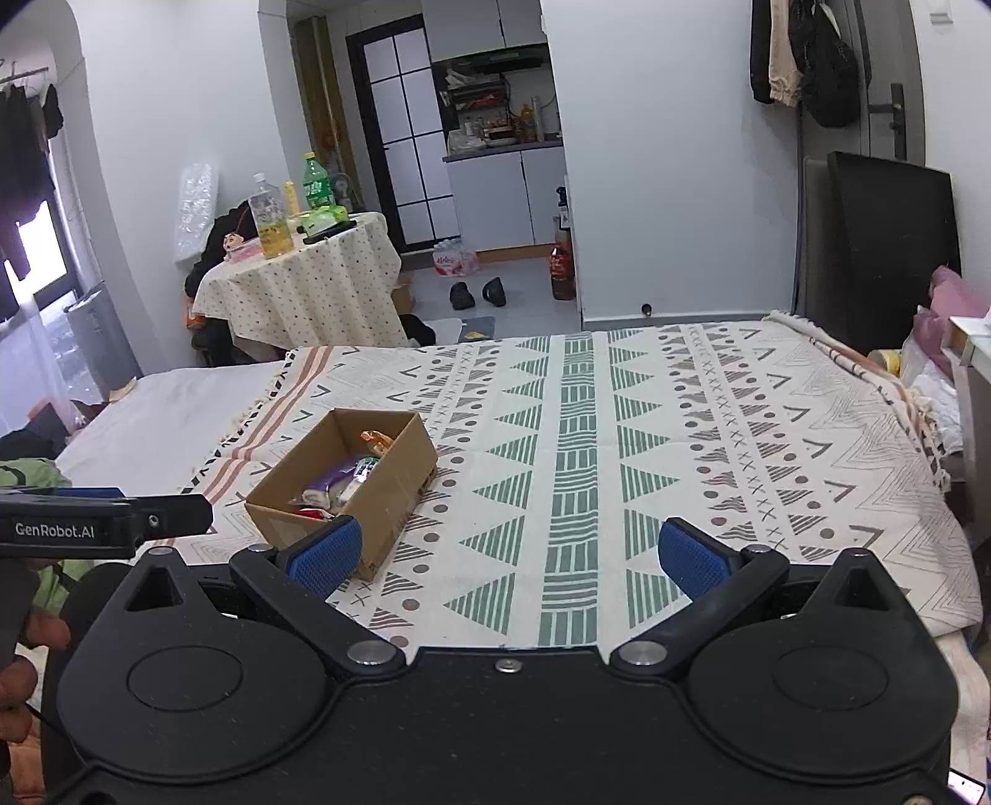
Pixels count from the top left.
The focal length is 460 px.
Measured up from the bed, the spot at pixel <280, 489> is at 6.8cm.
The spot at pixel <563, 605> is 0.0cm above the bed.
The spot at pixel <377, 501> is 7.1cm above the bed.
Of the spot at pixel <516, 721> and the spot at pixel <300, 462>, the spot at pixel <516, 721> is higher.
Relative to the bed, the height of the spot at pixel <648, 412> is 0.0cm.
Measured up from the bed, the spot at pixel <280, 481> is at 7.6cm.
